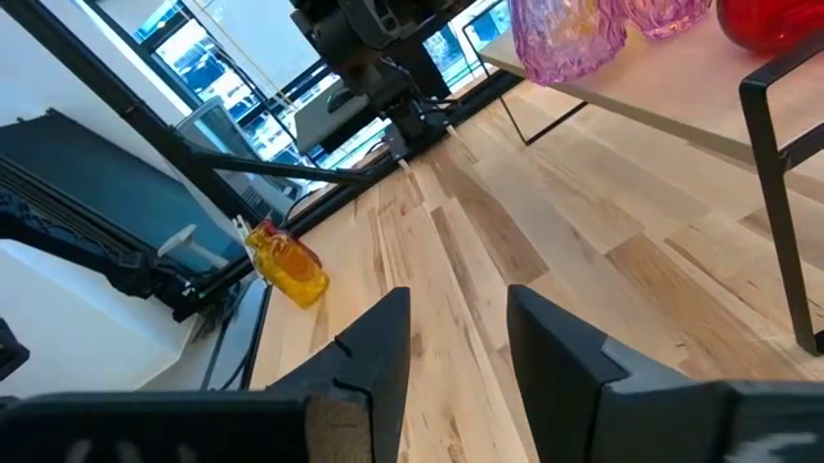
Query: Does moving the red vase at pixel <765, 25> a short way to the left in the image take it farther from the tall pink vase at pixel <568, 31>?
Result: no
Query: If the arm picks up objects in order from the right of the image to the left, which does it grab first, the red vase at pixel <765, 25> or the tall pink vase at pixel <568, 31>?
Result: the red vase
